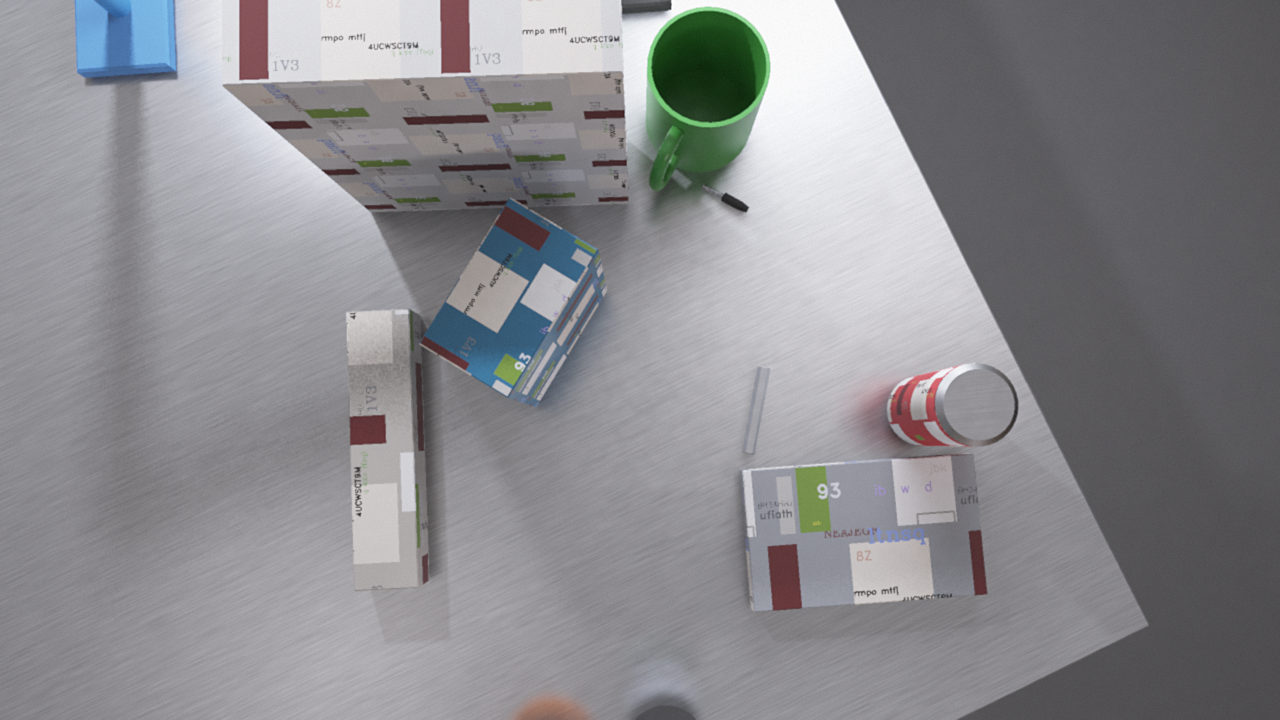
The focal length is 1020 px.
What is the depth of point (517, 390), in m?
0.629
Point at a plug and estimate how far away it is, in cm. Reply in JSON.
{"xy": [727, 199], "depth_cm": 78.1}
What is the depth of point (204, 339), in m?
0.779
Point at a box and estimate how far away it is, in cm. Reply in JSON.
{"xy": [387, 450], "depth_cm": 73.3}
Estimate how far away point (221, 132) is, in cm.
79.2
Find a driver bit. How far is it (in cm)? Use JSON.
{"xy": [756, 410], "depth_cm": 76.7}
